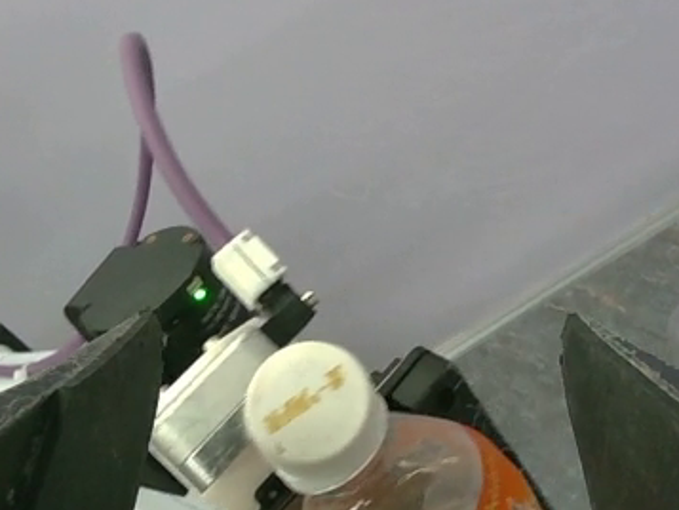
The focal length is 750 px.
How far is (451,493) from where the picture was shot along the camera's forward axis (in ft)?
0.593

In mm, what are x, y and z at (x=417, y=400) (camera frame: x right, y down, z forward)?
(25, 46, 234)

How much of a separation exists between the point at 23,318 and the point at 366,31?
1.403 ft

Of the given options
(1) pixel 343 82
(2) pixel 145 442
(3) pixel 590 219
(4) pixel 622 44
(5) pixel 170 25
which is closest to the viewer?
(2) pixel 145 442

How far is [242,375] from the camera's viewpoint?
0.204 meters

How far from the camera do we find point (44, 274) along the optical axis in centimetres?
71.3

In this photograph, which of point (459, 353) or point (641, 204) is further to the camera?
point (641, 204)

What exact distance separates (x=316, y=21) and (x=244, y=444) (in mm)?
538

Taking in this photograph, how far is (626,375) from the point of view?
0.111 m

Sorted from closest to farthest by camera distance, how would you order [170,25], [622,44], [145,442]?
[145,442] < [170,25] < [622,44]

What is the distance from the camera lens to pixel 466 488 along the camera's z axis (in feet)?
0.600

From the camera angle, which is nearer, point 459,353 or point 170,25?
point 170,25

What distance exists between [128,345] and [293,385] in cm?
5.4

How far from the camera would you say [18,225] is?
681 mm

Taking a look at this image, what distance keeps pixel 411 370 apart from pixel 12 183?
0.528 meters

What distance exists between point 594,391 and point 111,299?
0.700 ft

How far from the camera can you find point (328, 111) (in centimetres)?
72.0

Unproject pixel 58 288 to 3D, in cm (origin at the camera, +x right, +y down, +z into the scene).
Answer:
(-26.9, 3.1, 72.4)

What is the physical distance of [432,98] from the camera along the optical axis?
74.8cm

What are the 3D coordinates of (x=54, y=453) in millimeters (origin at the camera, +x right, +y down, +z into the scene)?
(-37, 26, 100)

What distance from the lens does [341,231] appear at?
0.792m

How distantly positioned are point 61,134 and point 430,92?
35.1cm

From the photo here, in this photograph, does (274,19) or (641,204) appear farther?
(641,204)
